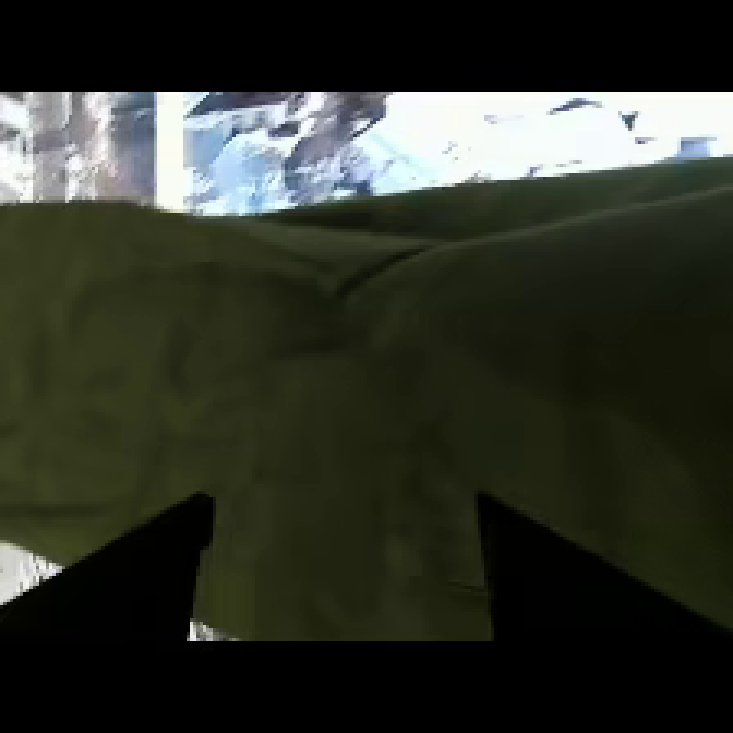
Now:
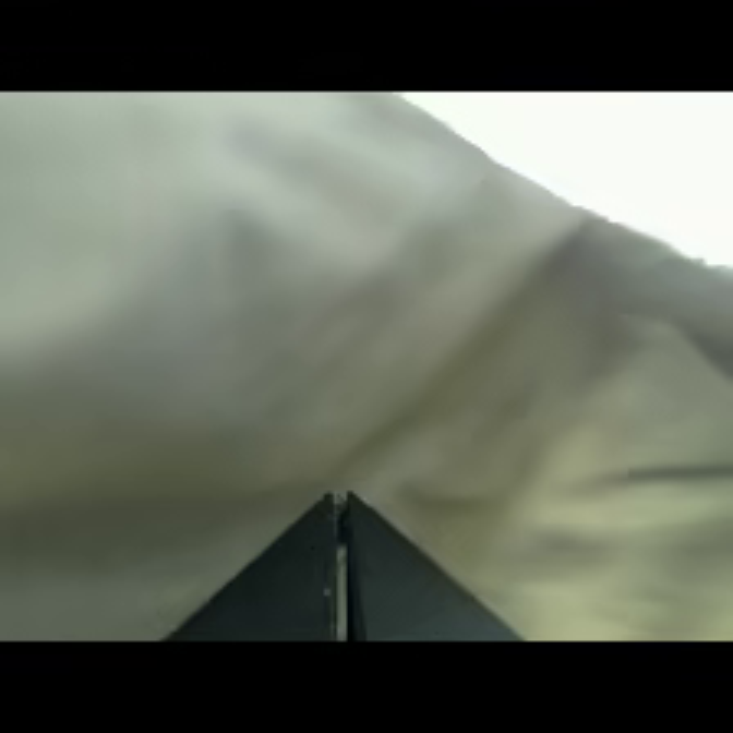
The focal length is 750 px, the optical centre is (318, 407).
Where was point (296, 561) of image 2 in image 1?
on the gripper
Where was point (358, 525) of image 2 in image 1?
on the gripper
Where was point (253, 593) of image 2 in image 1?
on the gripper
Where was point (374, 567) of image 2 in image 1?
on the gripper
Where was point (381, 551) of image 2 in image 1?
on the gripper
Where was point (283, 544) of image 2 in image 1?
on the gripper
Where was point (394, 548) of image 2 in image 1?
on the gripper
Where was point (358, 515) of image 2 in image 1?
on the gripper
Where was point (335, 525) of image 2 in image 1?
on the gripper
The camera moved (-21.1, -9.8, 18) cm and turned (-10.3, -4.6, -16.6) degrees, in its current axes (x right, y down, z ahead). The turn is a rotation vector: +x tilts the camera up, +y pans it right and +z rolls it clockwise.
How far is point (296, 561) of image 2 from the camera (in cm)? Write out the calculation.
Same point in image 1: it moves with the camera, so can't triangulate
Depth by eye: about 15.3 cm
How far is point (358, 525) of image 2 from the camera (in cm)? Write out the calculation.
Same point in image 1: it moves with the camera, so can't triangulate
Depth by eye: about 17.3 cm
